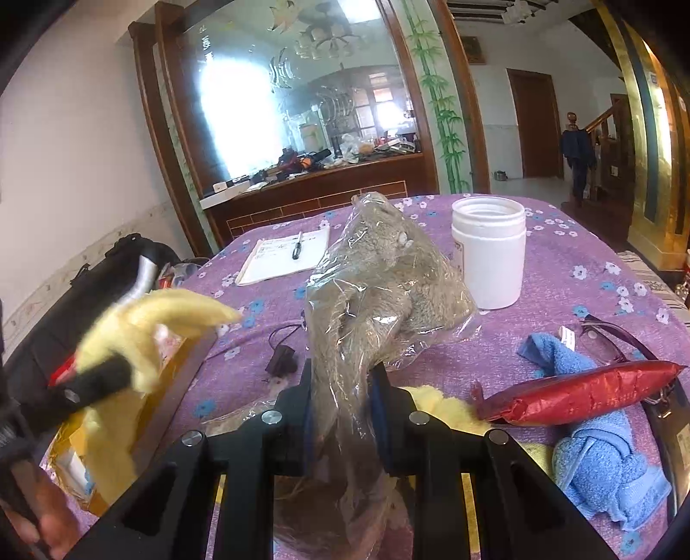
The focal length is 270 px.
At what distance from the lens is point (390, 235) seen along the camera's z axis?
0.129 metres

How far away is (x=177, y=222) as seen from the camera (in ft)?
5.351

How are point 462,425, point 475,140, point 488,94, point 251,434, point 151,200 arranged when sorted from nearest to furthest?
point 251,434 < point 462,425 < point 475,140 < point 151,200 < point 488,94

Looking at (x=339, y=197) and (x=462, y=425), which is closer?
(x=462, y=425)

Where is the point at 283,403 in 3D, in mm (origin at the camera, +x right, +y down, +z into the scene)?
(-20, 37, 85)

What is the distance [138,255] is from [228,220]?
0.573m

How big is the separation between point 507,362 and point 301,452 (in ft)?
0.685

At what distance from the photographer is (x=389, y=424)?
0.075 m

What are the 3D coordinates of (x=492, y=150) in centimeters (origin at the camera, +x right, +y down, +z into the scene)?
(251.0, -241.5, 334.4)

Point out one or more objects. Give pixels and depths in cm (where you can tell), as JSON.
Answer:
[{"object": "clear plastic bag", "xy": [380, 280]}, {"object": "rolled blue terry towel", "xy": [604, 465]}, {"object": "white plastic jar", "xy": [490, 254], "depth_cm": 22.8}, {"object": "red foil packet", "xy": [578, 396]}]

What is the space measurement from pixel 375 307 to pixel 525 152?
16.331 ft

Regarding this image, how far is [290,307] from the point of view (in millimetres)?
345

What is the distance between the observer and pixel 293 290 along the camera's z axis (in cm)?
37.2

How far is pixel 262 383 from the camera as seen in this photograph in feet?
0.835

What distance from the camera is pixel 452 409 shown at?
0.126m

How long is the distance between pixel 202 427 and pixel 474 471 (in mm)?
246

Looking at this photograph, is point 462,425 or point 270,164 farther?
point 270,164

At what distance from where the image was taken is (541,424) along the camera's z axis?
102mm
